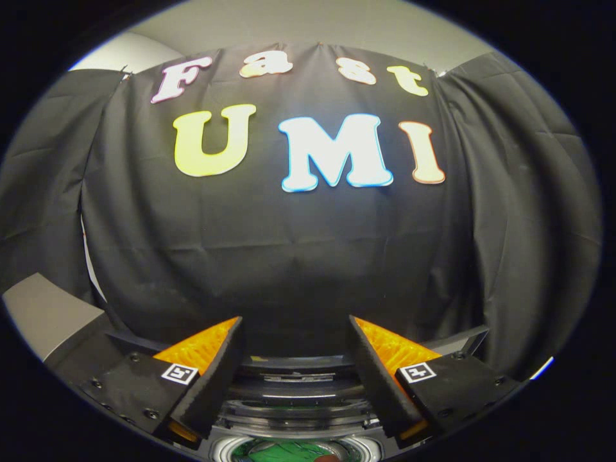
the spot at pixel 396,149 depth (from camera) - 26.0in
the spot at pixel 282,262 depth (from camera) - 26.2in
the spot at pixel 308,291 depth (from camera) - 26.5in
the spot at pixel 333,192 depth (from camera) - 25.5in
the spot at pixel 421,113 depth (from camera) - 26.7in
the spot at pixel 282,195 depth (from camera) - 25.8in
